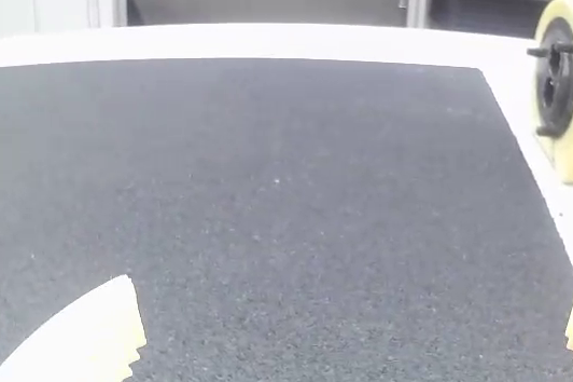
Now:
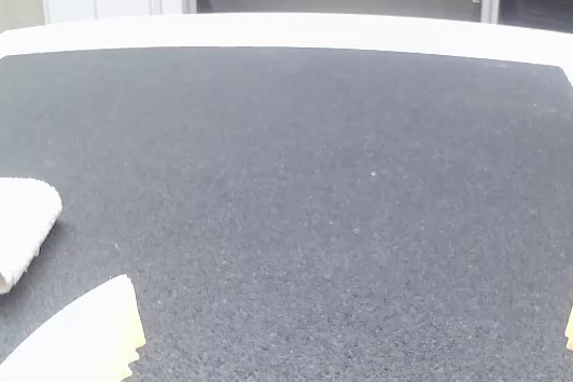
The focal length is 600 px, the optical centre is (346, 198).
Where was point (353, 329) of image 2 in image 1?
[247, 333]
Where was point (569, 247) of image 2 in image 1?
[472, 249]
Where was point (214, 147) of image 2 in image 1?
[128, 159]
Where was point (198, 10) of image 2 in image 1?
[128, 22]
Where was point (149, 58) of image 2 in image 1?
[75, 73]
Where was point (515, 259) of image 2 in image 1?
[414, 262]
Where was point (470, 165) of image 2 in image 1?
[375, 170]
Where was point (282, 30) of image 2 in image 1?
[204, 42]
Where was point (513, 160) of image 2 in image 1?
[420, 163]
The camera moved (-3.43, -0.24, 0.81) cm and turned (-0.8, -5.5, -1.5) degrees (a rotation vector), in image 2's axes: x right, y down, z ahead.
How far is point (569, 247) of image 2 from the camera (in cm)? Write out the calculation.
Same point in image 1: (472, 249)
Lens distortion: too large to triangulate
Depth ≈ 44.6 cm
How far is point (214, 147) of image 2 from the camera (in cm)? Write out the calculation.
Same point in image 1: (128, 159)
Lens distortion: too large to triangulate
Depth ≈ 58.3 cm
